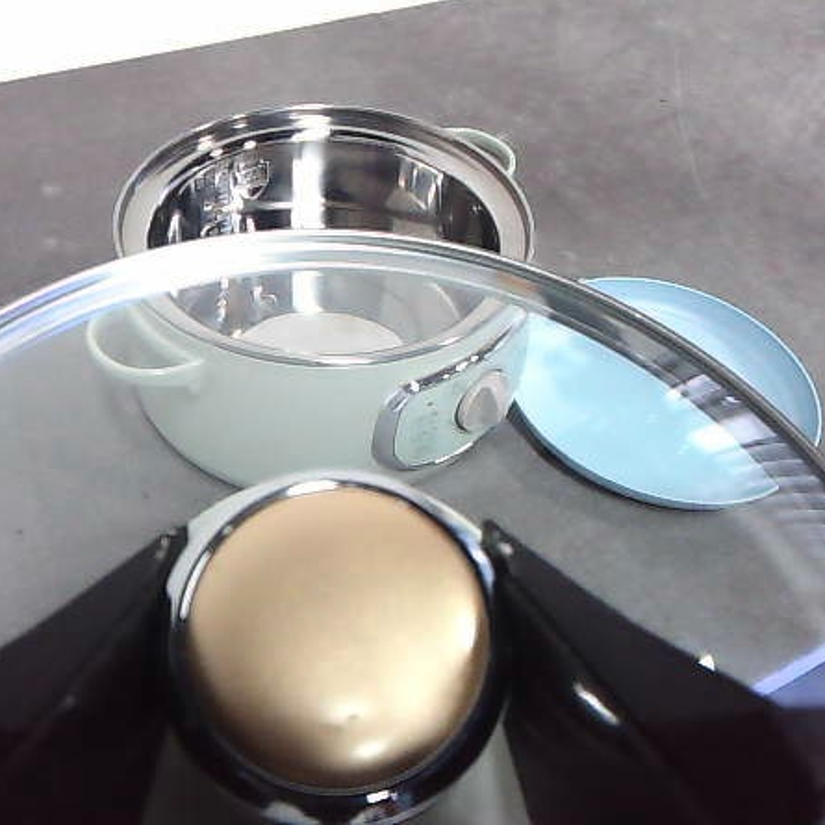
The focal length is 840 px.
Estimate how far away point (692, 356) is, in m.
0.169
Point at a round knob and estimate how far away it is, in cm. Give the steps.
Pixel: (486, 403)
Endpoints: (461, 428), (507, 382)
Size in pixels = √((507 - 461)² + (428 - 382)²) = 65 px
Actual size ≈ 3.5 cm
Depth = focal length · actual size / size in pixels = 840 · 3.5 / 65 = 45.2 cm
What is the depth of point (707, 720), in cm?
6.9
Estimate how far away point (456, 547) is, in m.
0.108
